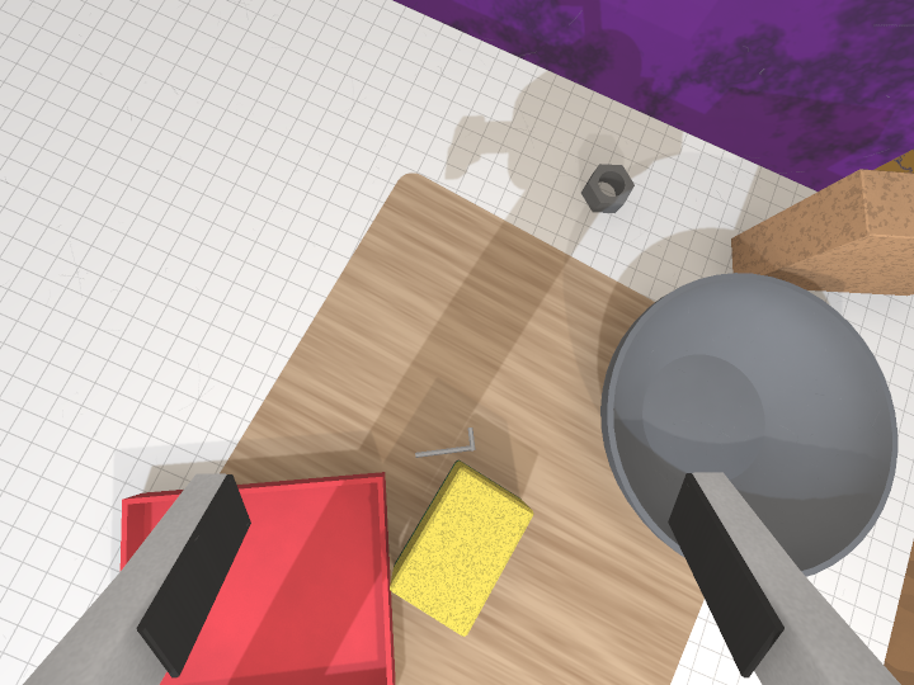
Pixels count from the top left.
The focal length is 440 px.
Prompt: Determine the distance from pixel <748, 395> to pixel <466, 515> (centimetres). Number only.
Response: 23.5

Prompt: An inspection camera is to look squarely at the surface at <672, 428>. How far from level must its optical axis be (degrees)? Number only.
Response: 90

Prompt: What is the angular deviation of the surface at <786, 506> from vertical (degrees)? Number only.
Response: 50

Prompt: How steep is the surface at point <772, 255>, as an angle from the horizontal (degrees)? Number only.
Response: 90

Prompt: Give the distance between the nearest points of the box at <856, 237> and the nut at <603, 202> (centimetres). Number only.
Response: 9.4

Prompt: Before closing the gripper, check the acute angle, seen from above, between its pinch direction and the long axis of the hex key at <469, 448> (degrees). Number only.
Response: 7

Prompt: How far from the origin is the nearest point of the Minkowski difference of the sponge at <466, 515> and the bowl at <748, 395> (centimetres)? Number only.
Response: 5.6

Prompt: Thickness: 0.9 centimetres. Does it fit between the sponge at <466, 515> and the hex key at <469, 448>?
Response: no

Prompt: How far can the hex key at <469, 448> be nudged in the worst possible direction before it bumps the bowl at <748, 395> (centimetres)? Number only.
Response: 8.9

